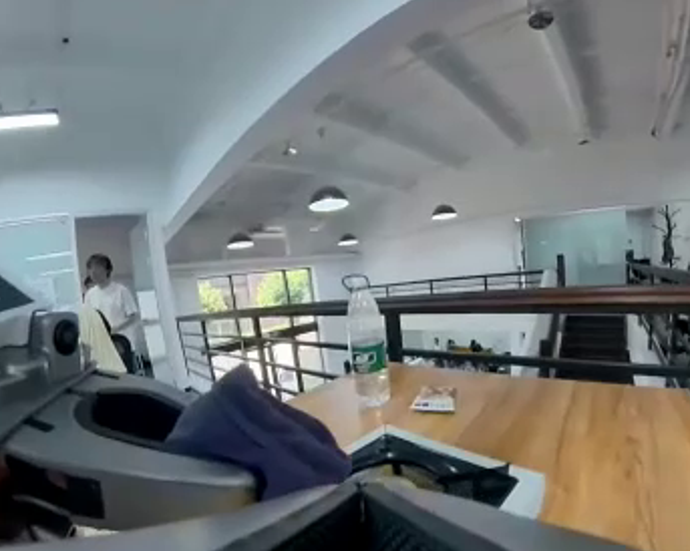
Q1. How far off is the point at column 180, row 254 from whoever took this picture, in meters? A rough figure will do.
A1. 5.7 m.

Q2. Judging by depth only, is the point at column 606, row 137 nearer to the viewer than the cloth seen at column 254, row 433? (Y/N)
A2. N.

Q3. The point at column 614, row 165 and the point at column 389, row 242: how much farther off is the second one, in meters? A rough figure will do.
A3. 3.3 m.

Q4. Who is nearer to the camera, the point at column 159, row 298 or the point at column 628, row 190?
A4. The point at column 159, row 298.

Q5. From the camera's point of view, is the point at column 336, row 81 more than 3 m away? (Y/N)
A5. N.

